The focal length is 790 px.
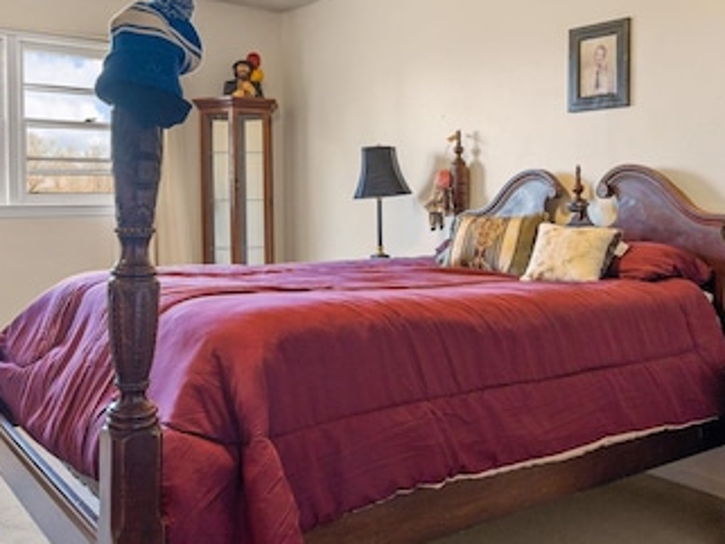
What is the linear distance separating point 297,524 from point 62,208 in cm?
381

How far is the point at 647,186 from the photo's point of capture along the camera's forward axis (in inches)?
129

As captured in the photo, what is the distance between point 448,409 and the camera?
202 cm

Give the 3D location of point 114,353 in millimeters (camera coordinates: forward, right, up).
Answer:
(1476, -448, -145)

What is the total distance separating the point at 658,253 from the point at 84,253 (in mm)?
3487

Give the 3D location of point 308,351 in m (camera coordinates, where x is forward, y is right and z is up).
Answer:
(1.84, -0.12, -0.18)

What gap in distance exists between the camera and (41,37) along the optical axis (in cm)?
476

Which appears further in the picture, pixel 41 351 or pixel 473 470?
pixel 41 351

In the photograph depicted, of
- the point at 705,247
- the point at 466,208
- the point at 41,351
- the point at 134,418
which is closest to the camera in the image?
the point at 134,418

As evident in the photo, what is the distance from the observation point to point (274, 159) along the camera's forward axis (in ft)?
18.8

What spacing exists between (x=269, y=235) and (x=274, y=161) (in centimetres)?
65

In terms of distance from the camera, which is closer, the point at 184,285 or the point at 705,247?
the point at 184,285

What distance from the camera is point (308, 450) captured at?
5.81 feet

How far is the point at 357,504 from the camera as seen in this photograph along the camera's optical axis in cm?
183

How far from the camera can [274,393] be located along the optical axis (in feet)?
5.77

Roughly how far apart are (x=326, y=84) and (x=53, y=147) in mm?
1758

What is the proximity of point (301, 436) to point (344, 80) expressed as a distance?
3.74 meters

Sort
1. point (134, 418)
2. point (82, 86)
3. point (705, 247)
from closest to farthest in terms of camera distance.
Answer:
point (134, 418)
point (705, 247)
point (82, 86)

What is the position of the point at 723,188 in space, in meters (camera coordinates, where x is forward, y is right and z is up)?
(3.05, 1.43, 0.33)

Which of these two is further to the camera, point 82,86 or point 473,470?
point 82,86

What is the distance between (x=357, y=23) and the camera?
5.00 meters

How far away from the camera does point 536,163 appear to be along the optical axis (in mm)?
3832

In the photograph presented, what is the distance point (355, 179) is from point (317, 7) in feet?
4.13
